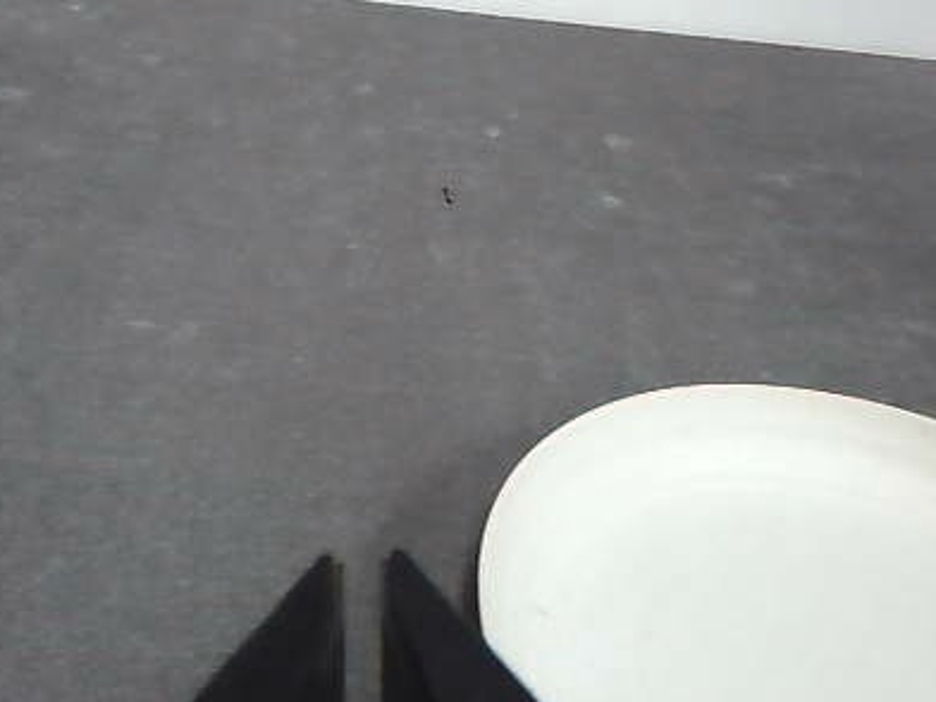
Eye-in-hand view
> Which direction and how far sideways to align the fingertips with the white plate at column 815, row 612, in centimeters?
12.0 centimeters right.
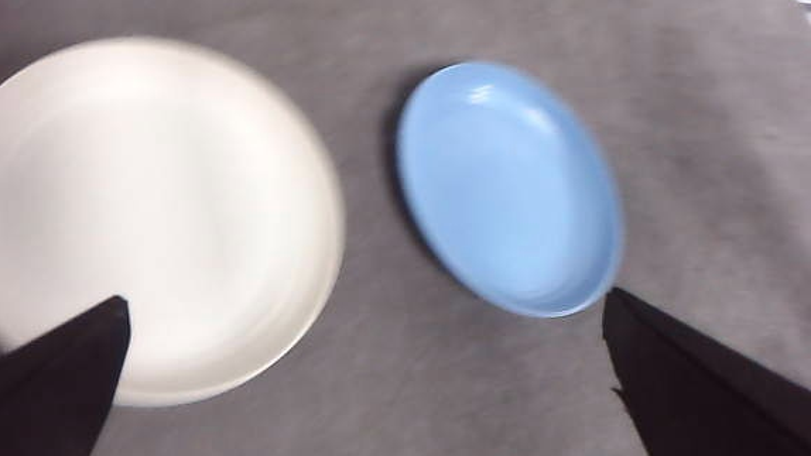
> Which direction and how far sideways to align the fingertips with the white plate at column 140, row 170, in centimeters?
13.2 centimeters left.
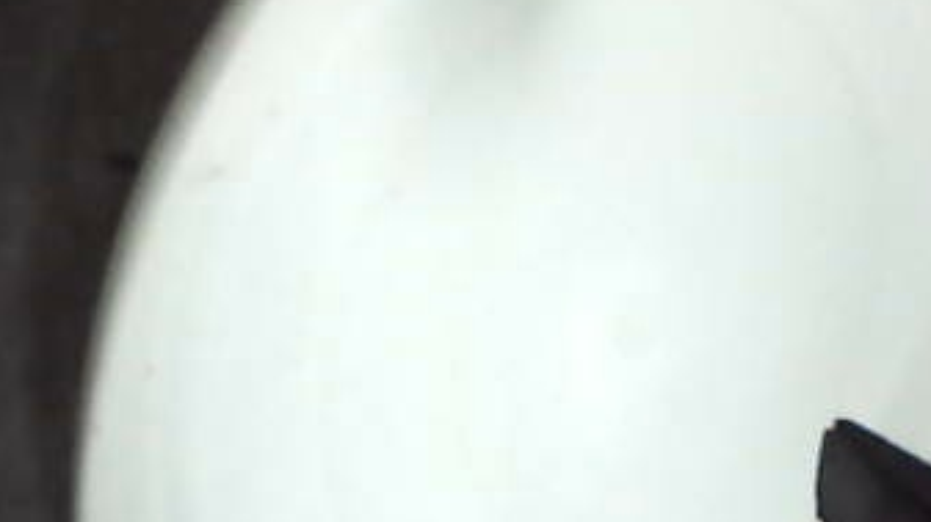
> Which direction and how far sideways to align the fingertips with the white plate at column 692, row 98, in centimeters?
5.2 centimeters right.
